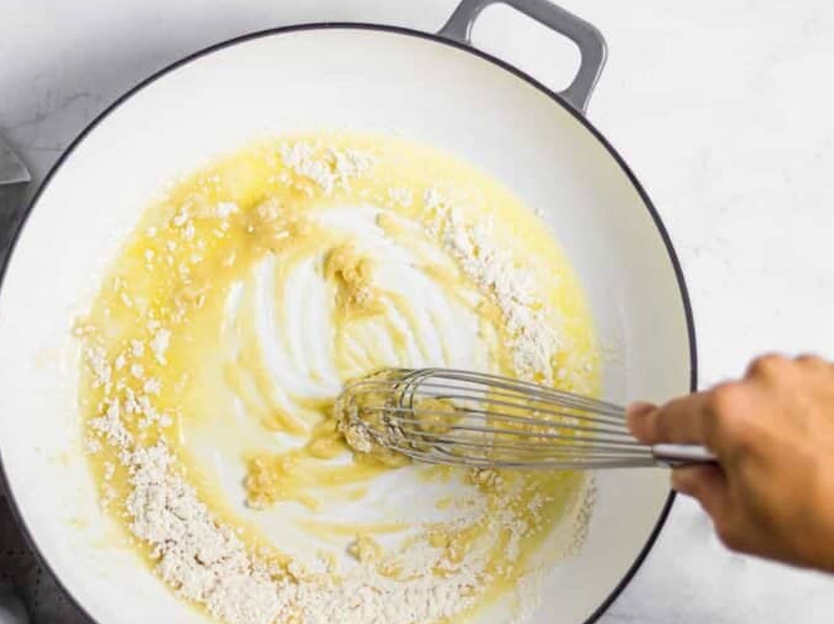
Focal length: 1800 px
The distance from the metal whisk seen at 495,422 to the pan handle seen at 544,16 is 0.177 m.
